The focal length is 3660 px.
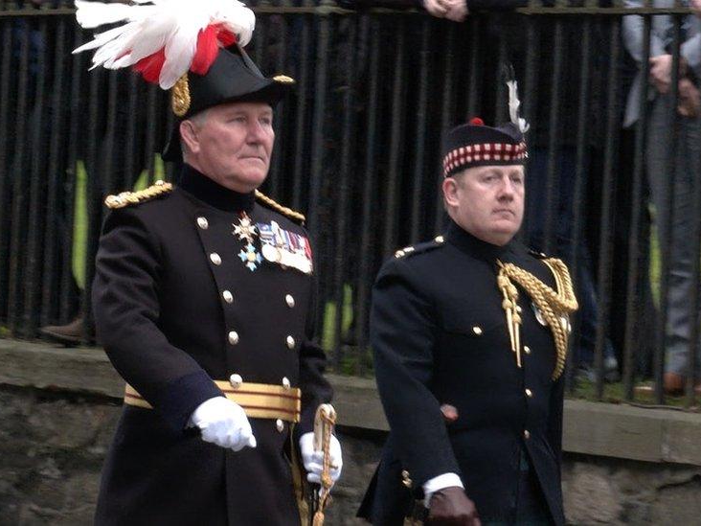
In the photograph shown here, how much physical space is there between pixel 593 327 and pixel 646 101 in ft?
3.08

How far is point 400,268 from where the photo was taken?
35.3 ft

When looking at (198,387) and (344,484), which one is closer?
(198,387)

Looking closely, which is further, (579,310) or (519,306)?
(579,310)

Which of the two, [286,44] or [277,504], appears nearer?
[277,504]

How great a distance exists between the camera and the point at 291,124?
15158 mm

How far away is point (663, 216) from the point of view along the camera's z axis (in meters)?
13.6

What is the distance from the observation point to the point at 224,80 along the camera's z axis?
33.3 feet

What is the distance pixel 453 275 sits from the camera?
35.3 feet

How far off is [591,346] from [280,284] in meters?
3.90

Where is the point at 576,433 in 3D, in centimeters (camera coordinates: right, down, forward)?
(83, 62, 1336)

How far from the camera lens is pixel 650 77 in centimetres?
1369

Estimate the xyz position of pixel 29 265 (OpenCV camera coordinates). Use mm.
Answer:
(-1434, 13, 16352)

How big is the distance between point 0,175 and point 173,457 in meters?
6.79

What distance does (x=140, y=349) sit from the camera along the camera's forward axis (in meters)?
9.44

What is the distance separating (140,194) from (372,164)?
4635mm

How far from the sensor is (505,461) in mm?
10591

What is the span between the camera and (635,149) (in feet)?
44.9

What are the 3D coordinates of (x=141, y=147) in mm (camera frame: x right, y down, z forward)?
(-910, -504, 15927)

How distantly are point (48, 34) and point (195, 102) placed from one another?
6.33 meters

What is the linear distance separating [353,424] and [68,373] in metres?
1.83
